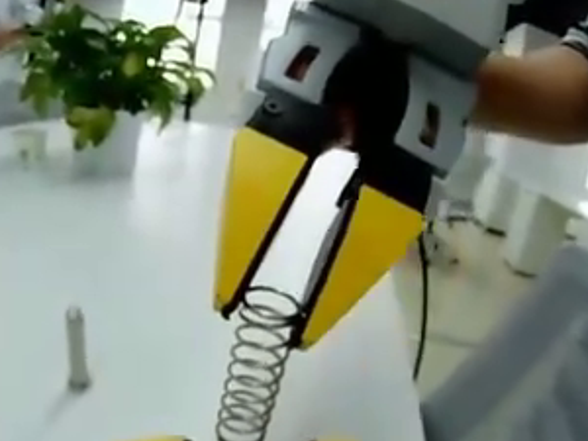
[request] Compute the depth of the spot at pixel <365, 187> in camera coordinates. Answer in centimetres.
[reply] 11.4 centimetres
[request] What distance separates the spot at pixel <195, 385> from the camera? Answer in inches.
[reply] 10.2 inches
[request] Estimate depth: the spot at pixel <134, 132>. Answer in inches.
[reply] 29.2 inches
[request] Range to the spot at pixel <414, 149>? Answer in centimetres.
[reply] 13.0 centimetres
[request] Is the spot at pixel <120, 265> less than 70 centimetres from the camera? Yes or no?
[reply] yes
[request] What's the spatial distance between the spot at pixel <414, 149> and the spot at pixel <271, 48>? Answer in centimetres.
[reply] 6.1 centimetres
